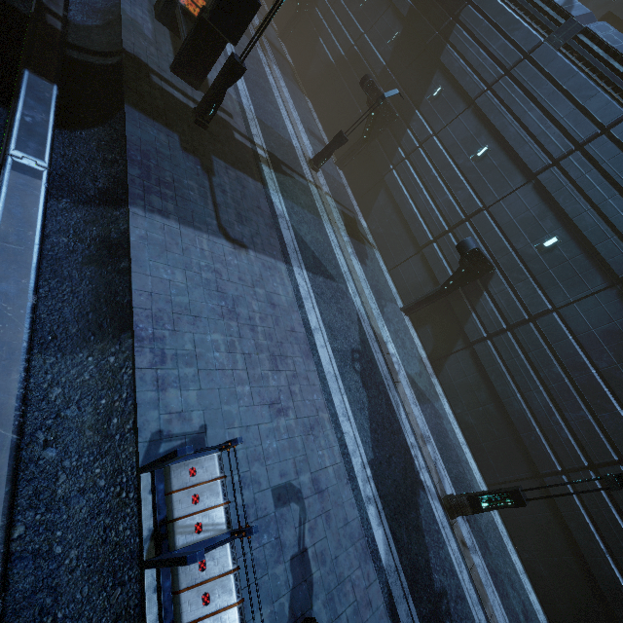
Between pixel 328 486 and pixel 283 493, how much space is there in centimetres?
143

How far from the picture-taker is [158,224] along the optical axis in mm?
7469

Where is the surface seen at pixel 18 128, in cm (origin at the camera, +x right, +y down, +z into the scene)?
(-607, -379, 644)

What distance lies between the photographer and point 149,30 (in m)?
11.8

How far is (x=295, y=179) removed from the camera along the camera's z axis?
1531cm

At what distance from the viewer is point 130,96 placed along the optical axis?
9055mm

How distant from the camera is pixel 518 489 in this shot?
9.47 m

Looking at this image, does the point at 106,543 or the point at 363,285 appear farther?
the point at 363,285

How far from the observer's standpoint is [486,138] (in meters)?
16.6

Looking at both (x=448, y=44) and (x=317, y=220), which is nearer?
(x=317, y=220)

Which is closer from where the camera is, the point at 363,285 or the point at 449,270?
the point at 363,285

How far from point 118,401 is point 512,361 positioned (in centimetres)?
1525

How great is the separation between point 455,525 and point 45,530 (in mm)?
11448

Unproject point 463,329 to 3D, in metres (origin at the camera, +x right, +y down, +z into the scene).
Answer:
(7.68, 0.91, 15.70)

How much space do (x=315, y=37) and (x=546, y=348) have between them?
99.7 feet

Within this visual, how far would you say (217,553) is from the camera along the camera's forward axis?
4.44m

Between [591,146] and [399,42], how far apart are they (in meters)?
15.0

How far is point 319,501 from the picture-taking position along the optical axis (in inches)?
275

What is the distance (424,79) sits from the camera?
19578mm

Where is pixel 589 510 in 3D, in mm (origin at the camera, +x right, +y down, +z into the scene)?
(10546, 7554, 11820)

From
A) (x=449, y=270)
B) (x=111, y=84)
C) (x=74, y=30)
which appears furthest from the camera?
(x=449, y=270)

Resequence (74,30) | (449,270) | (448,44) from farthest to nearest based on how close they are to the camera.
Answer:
(448,44)
(449,270)
(74,30)

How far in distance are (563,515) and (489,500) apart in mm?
4968
